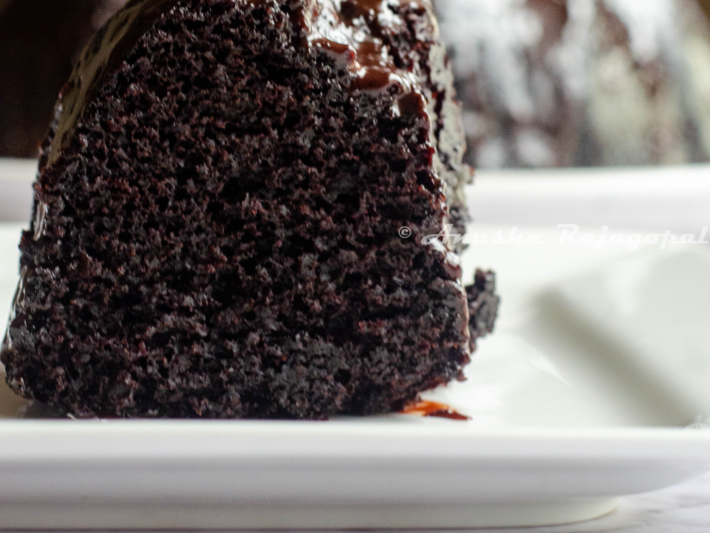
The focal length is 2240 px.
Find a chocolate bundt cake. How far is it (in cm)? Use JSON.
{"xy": [250, 208], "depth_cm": 37.5}
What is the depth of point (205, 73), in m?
0.38
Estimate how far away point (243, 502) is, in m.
0.32
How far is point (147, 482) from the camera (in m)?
0.32
